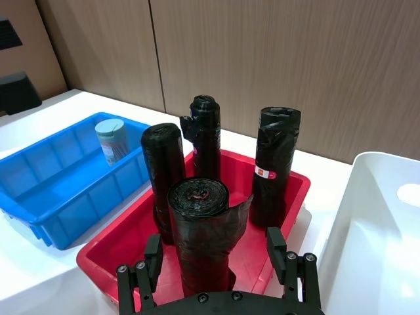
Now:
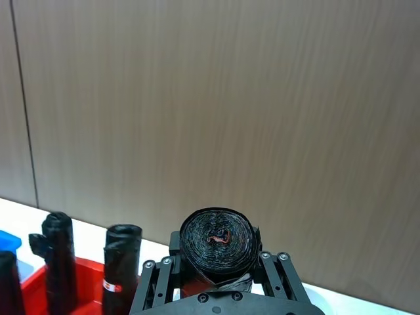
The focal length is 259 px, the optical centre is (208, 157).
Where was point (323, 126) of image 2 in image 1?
out of view
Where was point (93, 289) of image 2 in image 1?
[235, 181]
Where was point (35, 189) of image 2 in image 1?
[162, 95]
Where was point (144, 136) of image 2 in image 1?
[282, 16]
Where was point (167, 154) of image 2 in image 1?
[311, 36]
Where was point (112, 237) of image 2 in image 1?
[271, 117]
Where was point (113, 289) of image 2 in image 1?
[266, 176]
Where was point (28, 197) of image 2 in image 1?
[156, 103]
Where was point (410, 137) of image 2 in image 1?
out of view
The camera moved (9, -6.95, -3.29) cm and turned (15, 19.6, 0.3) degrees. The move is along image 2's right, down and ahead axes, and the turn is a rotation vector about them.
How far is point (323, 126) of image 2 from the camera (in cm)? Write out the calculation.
Same point in image 1: out of view, so can't triangulate
Depth by eye ≈ 40.7 cm
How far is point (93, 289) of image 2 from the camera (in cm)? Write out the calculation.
Same point in image 1: (235, 181)
Lens distortion: small
Without the rotation = (235, 181) rotated by (-15, -19.6, -0.3) degrees = (144, 255)
Disparity in x = 144 - 93 = 51 px
Pixels from centre = 144 - 208 = -64 px
Depth = (focal length * move right - pixels from centre * move ahead) / disparity = (259 * 9 - (-64) * (-3.29)) / 51 = (2331 - 210.56) / 51 = 2120.44 / 51 = 41.6 cm
